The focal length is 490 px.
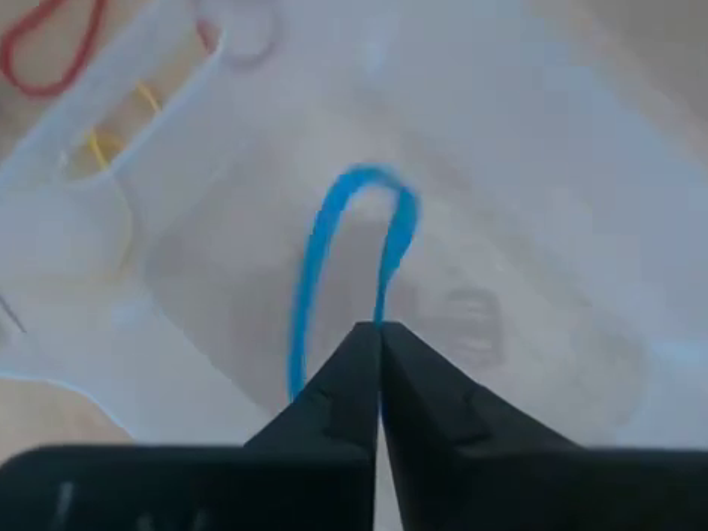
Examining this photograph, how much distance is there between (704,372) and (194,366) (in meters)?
0.18

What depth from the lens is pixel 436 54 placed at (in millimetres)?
169

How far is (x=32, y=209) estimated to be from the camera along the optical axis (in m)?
0.17

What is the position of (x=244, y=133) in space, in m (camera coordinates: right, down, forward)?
(-0.039, -0.047, 0.171)

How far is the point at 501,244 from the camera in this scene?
173 mm

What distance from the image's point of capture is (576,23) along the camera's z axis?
16.9 centimetres

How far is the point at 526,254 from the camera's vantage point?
17.4 centimetres

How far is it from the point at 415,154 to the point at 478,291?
0.05 m

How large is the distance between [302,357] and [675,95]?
0.16 meters

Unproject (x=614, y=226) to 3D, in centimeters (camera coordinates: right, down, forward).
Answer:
(8.9, -1.3, 17.3)

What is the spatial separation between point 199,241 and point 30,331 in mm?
74

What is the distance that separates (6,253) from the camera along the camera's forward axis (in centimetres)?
17.3

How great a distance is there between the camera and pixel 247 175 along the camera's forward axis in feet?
0.56

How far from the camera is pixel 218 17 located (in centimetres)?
16.8
